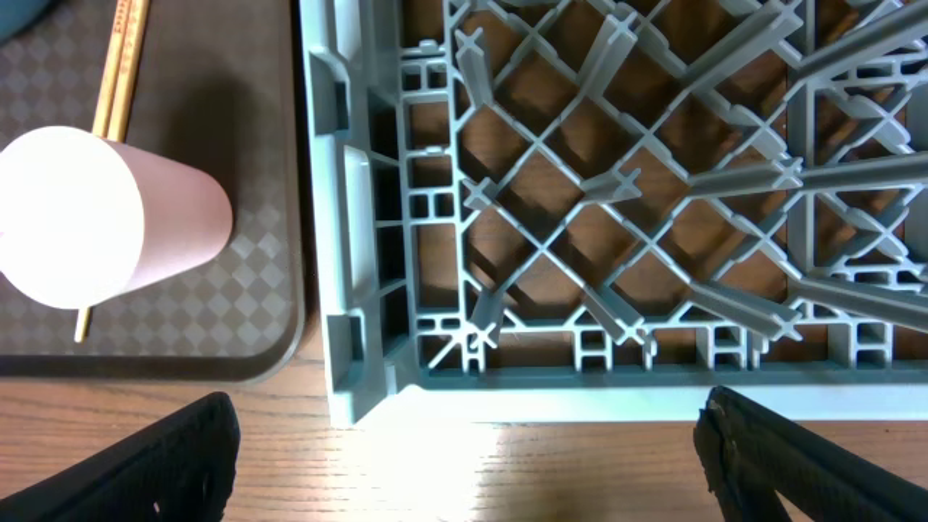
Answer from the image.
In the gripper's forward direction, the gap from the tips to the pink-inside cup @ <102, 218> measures 0.11 metres.
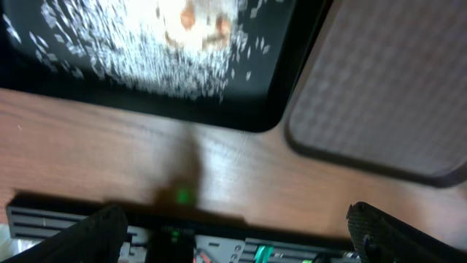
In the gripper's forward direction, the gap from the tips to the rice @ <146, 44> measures 0.17 metres.
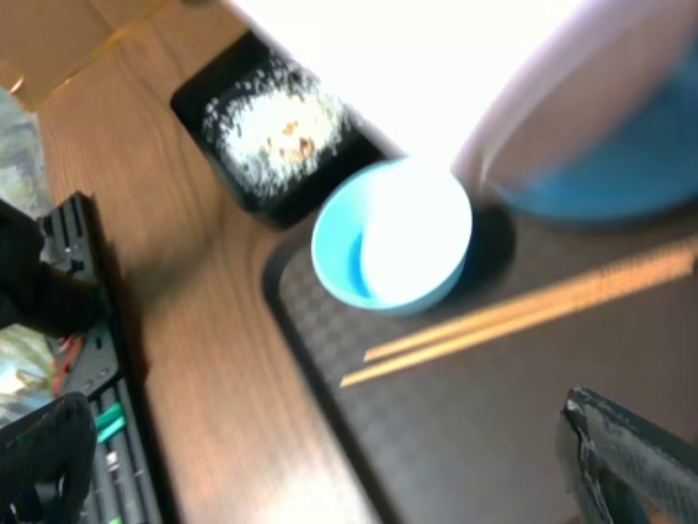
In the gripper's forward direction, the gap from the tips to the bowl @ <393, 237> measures 0.29 metres.
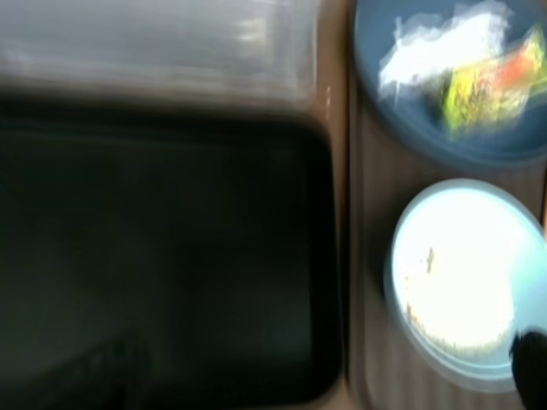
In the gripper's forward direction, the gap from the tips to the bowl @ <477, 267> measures 0.17 metres.
